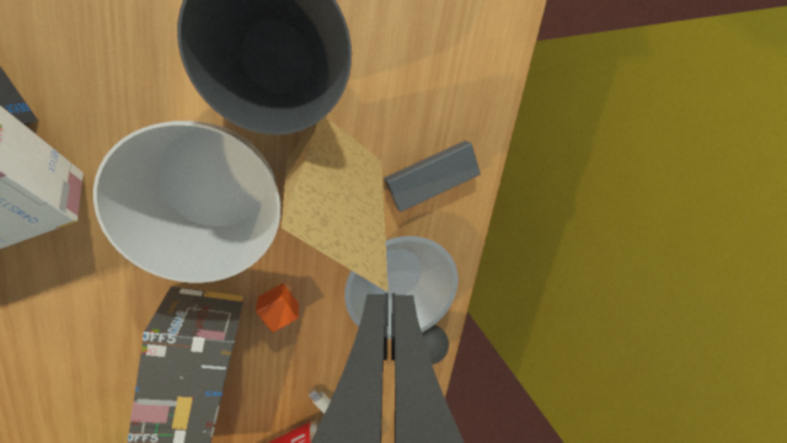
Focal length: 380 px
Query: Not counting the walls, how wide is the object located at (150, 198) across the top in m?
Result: 0.10
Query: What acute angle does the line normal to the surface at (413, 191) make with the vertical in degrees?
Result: 0
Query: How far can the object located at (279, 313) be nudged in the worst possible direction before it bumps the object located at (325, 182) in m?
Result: 0.10
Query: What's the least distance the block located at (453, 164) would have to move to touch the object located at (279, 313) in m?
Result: 0.12
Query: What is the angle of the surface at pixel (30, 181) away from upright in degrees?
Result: 1
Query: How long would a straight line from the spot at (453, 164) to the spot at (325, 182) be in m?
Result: 0.14
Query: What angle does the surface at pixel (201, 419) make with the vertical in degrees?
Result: 90
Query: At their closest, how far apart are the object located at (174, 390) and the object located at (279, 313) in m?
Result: 0.01
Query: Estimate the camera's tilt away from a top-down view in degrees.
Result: 25
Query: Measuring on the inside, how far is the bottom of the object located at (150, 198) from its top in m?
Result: 0.07
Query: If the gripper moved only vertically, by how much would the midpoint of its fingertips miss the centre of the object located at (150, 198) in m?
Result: 0.09
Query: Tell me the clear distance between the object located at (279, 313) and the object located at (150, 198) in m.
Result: 0.06
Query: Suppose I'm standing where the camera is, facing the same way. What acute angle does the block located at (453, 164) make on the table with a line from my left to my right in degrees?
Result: 22
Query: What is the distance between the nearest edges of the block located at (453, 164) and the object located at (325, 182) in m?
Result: 0.01
